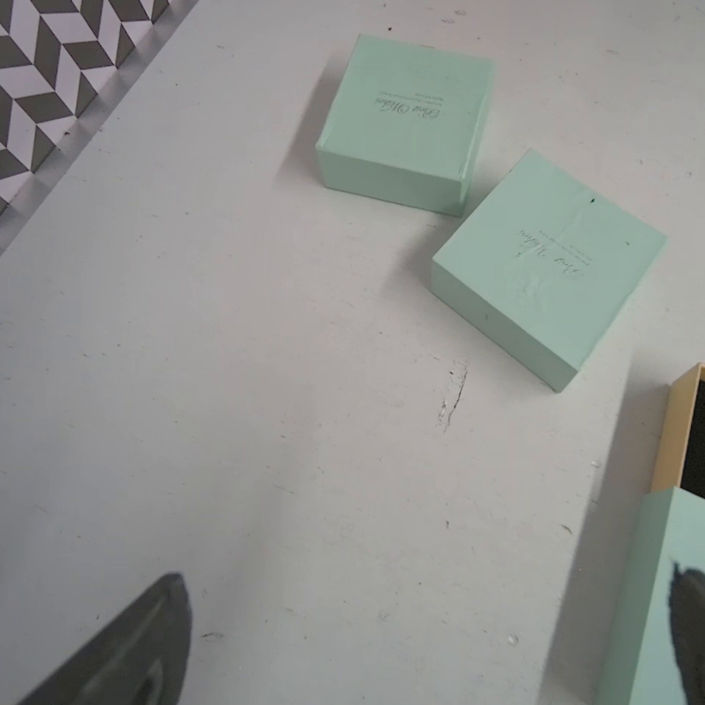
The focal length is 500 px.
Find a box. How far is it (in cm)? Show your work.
Pixel: (396, 149)
Endpoints: (386, 199), (420, 47)
Apparent size = √((420 - 386)² + (199 - 47)²) = 156 px
Actual size ≈ 9.2 cm
Distance = focal length × actual size / apparent size = 500 × 9.2 / 156 = 29.5 cm
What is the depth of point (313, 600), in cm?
22.4
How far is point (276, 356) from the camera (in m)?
0.269
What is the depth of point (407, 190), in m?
0.289
